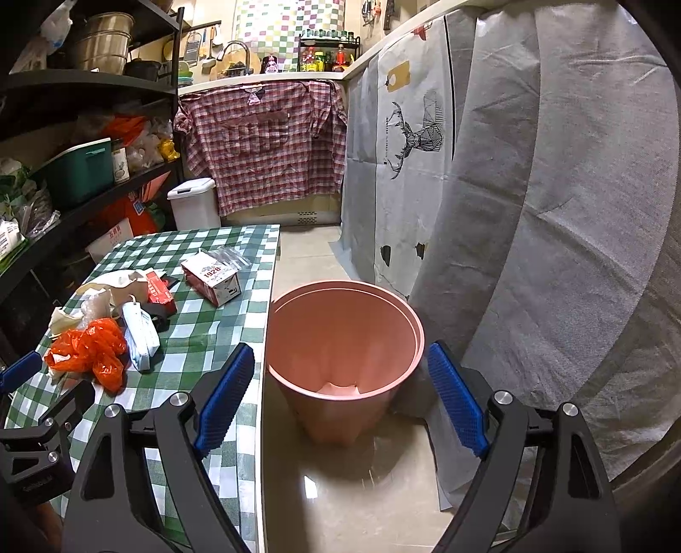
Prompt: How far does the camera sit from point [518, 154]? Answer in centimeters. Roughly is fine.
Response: 23cm or so.

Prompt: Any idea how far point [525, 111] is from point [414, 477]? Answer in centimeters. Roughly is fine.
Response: Straight line: 63cm.

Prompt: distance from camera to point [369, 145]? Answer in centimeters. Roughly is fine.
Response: Approximately 68cm.

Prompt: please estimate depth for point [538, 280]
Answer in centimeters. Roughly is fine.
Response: I'd say 23cm.

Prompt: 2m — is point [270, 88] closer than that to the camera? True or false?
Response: true

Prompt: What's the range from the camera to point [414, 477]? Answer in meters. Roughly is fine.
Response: 0.40m from the camera.

